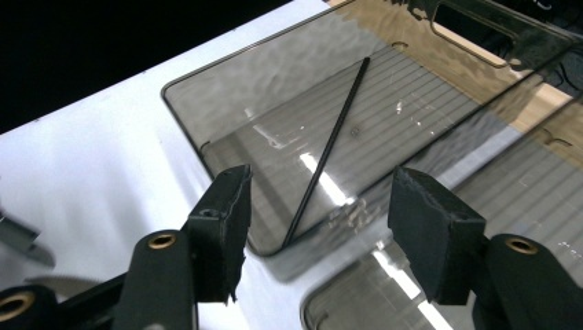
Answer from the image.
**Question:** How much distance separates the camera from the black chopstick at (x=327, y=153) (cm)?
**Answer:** 26.3

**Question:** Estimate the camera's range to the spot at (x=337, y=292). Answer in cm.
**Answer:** 20.4

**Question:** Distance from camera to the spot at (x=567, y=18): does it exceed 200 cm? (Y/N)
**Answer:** N

